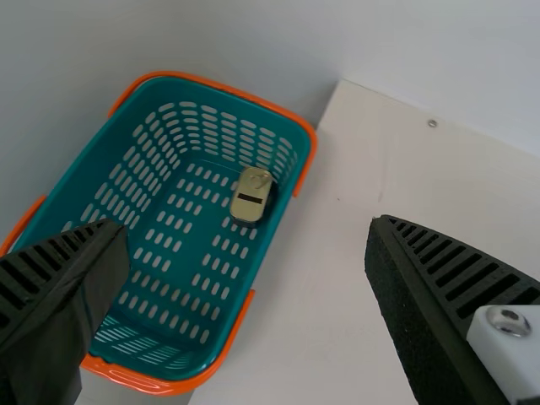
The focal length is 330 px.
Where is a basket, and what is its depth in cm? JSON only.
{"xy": [122, 143], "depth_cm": 44.0}
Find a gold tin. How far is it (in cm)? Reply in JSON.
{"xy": [251, 196], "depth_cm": 56.2}
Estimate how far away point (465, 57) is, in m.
0.454
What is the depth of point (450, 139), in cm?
53.6
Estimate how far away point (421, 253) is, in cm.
9.3
